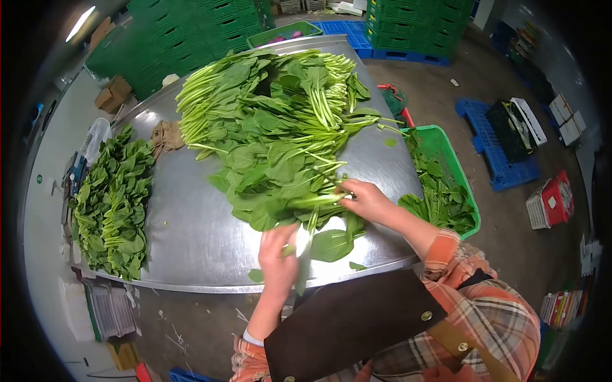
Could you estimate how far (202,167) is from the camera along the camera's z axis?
63.8 cm

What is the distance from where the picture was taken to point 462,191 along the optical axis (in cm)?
77.8

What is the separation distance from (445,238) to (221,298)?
1.349 meters

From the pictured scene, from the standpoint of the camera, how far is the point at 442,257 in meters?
0.285

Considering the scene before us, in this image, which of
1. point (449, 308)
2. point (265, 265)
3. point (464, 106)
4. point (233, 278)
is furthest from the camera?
point (464, 106)

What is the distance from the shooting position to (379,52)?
1699 millimetres

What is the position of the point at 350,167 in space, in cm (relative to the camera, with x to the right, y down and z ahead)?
(12.1, -8.1, 57.7)

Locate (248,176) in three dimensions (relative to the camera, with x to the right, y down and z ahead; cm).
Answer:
(-17.5, -5.0, 53.4)

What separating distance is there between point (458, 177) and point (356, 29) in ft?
7.851

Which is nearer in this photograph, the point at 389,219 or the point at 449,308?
the point at 449,308

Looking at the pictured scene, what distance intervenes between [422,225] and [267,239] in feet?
0.927

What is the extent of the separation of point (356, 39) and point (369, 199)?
2412 millimetres

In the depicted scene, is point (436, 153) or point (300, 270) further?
point (436, 153)

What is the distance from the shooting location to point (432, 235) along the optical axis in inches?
12.04

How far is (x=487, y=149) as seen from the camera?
1.239m

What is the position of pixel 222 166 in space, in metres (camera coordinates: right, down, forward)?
(-0.306, -0.099, 0.629)

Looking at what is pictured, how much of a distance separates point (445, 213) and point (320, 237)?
2.686 feet

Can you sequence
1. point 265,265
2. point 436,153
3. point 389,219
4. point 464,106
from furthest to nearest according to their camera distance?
point 464,106, point 436,153, point 389,219, point 265,265

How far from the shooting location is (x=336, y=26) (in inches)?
75.02

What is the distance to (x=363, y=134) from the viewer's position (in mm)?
608

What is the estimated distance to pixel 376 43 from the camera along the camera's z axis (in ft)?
5.290

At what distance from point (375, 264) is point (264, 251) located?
1.041 ft

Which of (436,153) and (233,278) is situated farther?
(436,153)
